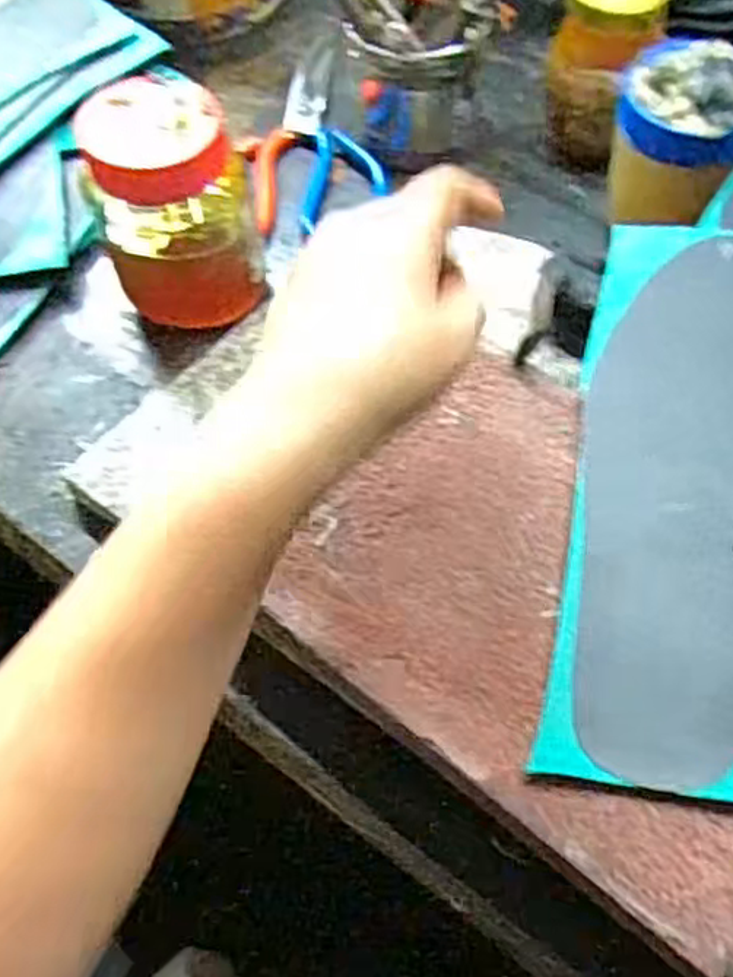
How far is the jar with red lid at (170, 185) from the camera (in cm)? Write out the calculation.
Edges: (139, 74), (213, 331)
Real size ≈ 14.0 cm
Size in pixels = √((213 - 139)² + (331 - 74)²) = 267 px
Focal length ≈ 910 px
Distance from the camera = focal length · real size / size in pixels = 910 · 14.0 / 267 = 47.7 cm
